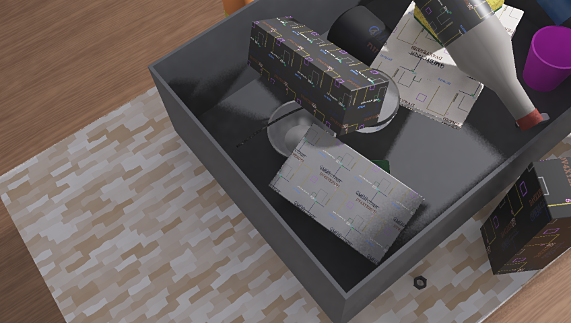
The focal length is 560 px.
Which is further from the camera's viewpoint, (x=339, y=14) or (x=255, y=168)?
(x=339, y=14)

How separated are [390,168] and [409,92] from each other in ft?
0.41

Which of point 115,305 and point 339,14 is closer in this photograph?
point 115,305

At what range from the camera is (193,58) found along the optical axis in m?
0.79

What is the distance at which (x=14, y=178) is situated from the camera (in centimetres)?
87.0

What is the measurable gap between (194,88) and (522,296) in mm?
1232

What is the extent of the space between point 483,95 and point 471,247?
10.26 inches

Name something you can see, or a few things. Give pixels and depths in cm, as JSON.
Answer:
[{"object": "bottle", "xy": [481, 50], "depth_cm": 71.9}, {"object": "box", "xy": [531, 219], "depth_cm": 63.0}]

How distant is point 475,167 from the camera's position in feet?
2.77

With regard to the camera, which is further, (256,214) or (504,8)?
(504,8)

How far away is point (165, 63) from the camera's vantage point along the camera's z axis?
0.76 m

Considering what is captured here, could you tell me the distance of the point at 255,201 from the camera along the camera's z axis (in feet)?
2.25

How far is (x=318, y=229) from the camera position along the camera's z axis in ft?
2.65

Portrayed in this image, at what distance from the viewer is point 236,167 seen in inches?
26.46

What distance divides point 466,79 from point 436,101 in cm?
5.6

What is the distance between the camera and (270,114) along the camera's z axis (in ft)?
2.95

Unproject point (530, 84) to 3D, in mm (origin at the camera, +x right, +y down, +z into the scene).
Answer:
(394, -124, 897)

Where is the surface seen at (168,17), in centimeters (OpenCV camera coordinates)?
(-44.9, -55.5, 215.0)
